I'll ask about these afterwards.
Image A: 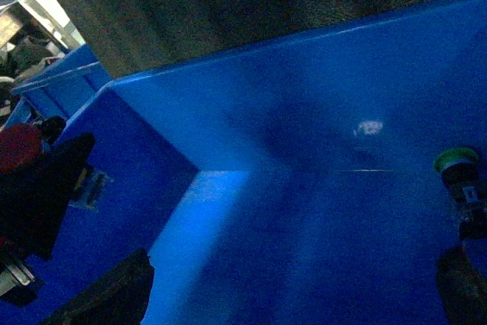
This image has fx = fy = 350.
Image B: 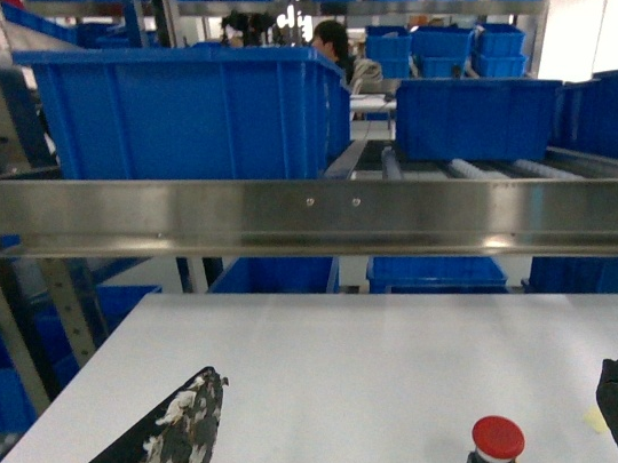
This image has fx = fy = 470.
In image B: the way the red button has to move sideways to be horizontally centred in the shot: left.
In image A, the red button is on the left.
